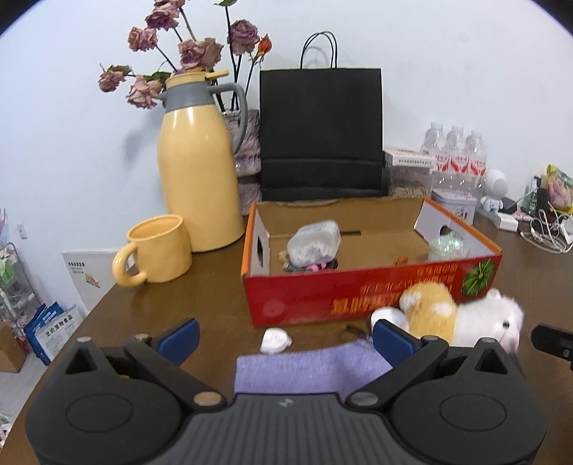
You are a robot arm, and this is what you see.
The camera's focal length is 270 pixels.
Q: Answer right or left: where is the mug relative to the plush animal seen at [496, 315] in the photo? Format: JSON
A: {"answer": "left"}
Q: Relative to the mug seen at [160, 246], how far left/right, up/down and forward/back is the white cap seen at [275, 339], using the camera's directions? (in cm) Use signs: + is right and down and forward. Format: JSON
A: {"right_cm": 17.1, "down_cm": 10.0, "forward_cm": -9.3}
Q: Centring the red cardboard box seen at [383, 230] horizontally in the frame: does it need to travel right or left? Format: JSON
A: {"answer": "left"}
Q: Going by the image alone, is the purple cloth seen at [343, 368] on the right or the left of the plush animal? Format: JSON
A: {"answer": "left"}
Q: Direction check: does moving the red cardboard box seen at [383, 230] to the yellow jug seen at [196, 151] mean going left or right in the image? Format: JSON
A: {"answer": "left"}
